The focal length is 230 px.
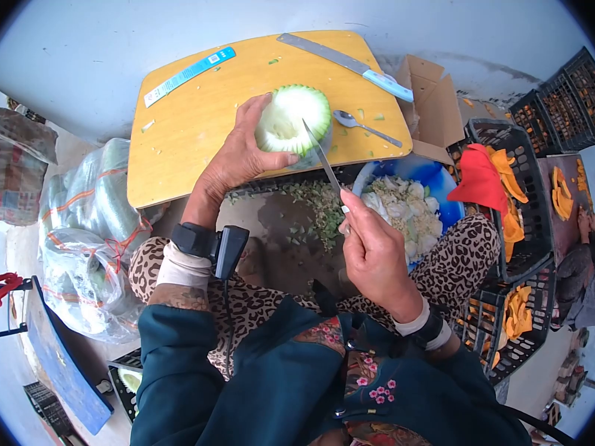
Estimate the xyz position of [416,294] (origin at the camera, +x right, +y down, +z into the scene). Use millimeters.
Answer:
(147, 87, 245)

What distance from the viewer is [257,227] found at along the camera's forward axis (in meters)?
0.675

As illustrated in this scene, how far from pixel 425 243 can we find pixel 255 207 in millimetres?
535

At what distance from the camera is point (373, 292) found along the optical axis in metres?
0.231

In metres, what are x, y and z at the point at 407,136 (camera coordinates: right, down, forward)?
(0.220, -0.174, 0.397)

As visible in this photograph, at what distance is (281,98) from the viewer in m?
0.297

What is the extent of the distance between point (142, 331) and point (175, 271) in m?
0.087

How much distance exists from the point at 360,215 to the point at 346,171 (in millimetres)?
407

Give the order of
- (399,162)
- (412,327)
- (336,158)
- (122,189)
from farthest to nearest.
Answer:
(399,162), (122,189), (336,158), (412,327)

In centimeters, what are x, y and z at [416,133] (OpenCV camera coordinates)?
(42.9, -32.6, 70.1)

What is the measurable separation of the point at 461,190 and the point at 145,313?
747mm

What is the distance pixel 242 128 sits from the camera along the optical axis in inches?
10.49

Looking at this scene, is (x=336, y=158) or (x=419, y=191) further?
(x=419, y=191)

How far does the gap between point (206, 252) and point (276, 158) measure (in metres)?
0.144

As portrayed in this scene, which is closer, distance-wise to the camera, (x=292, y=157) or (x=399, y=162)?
(x=292, y=157)

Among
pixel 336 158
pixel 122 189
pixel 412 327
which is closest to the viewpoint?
pixel 412 327

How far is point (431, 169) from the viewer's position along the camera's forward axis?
0.582m

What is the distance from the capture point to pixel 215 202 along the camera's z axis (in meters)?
0.268

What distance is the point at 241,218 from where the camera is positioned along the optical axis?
678mm

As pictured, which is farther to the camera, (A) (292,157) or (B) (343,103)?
(B) (343,103)

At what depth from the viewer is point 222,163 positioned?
26.0cm

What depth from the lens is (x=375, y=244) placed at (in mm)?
220

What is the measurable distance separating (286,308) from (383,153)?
0.330 m
